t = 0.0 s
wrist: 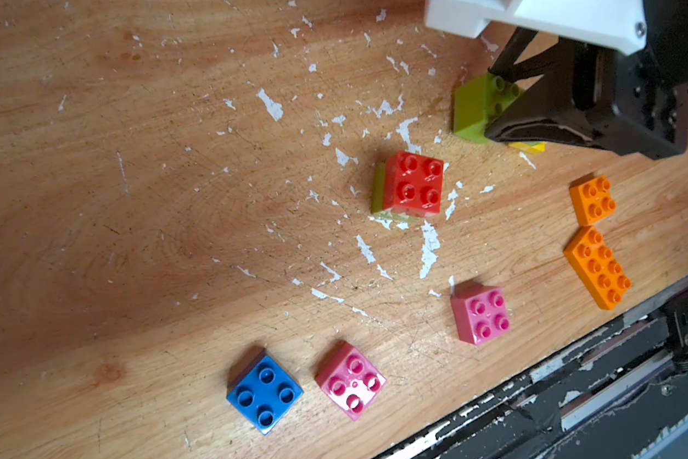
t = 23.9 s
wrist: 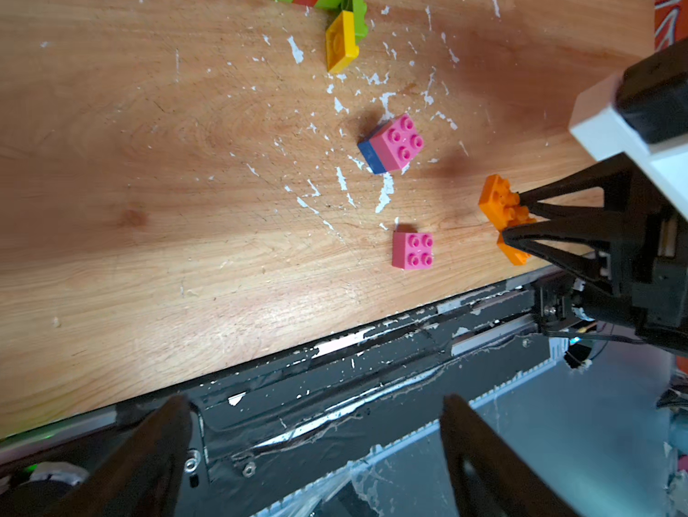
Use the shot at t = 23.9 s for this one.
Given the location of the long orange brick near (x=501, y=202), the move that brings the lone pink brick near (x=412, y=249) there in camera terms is 7.1 cm to the right, 3.9 cm up and 1.8 cm back.
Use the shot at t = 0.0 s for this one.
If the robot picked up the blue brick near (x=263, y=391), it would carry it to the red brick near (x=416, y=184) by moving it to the right in the frame.
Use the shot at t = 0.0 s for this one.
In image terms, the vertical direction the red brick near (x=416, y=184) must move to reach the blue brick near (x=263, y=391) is down.
